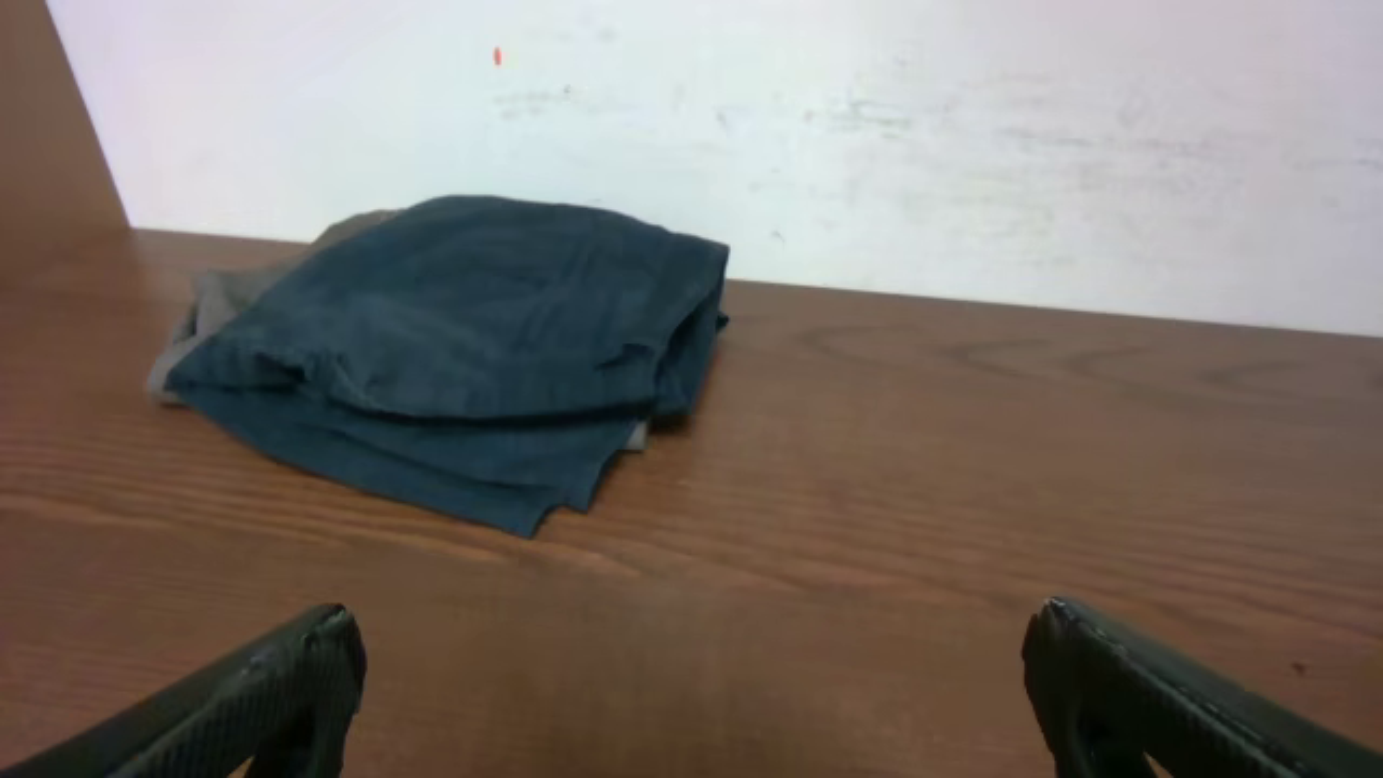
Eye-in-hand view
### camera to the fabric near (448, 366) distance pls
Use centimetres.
38.3 centimetres

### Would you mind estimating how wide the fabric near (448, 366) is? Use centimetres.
25.4 centimetres

